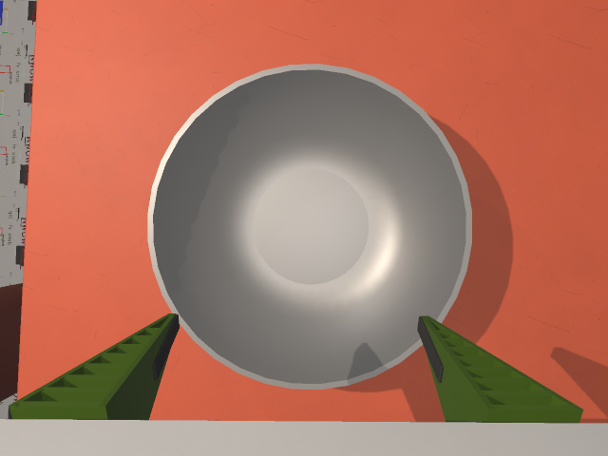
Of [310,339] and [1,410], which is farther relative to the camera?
[1,410]

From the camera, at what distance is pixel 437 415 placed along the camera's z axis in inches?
10.78

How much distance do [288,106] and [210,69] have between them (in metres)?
0.064

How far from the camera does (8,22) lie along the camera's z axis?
3.027ft

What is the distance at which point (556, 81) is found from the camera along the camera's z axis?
0.265 meters

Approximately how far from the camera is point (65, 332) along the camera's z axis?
291 mm

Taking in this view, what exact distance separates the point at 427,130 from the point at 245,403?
0.194m

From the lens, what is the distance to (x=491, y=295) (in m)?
0.270

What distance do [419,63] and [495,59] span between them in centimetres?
4.4

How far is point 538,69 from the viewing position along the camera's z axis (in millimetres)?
266

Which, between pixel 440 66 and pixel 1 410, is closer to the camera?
pixel 440 66

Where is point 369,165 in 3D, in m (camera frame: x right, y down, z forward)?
(0.038, -0.037, 0.267)

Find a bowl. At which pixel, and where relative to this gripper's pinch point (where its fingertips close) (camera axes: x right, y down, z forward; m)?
(309, 226), offset (0.005, -0.034, 0.114)

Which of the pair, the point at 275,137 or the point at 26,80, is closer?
the point at 275,137

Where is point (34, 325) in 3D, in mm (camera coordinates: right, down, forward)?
(-174, 63, 293)

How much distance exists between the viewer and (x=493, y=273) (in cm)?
27.0

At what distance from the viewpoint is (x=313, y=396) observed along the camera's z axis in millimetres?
279

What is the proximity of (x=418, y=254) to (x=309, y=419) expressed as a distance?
4.83 inches
